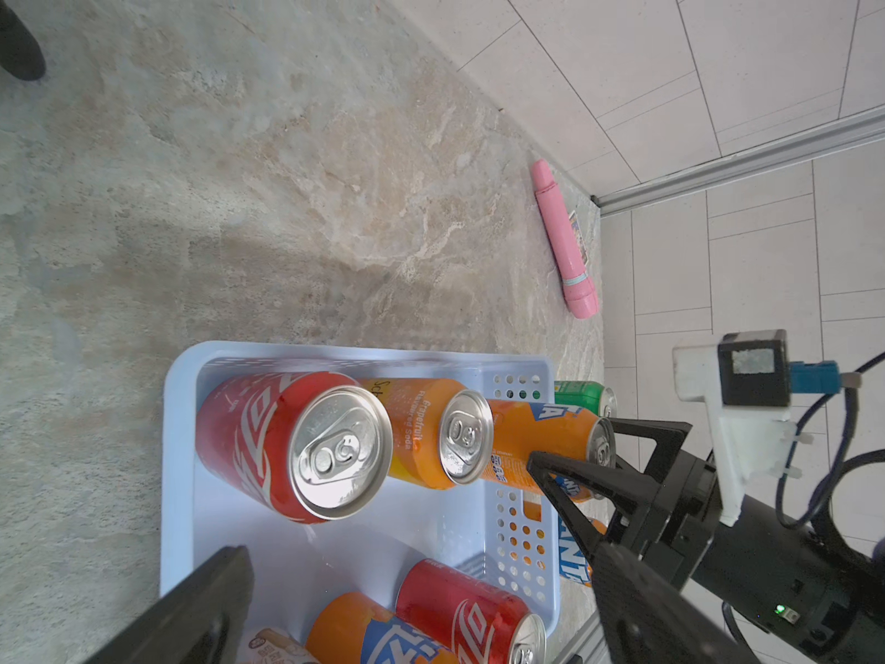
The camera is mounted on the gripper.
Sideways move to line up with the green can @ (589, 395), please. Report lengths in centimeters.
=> right by 17.5 cm
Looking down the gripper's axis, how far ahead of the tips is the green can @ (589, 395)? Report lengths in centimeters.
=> about 26.7 cm
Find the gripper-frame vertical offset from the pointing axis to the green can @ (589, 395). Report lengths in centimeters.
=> down by 13.1 cm
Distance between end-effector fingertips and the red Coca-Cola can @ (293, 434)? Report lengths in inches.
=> about 2.9 in
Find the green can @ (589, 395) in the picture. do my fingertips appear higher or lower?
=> lower
